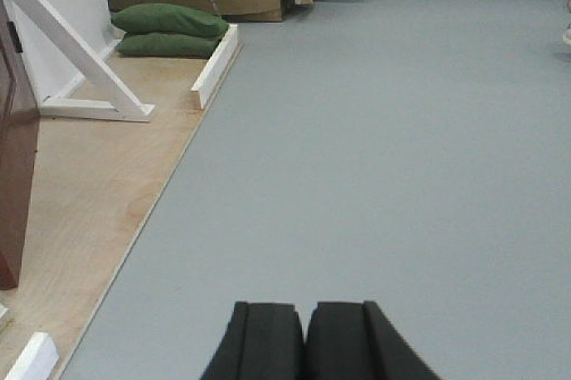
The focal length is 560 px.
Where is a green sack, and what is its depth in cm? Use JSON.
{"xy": [140, 18], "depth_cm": 235.4}
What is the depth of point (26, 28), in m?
1.879
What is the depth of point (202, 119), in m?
1.995
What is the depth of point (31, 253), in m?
1.424
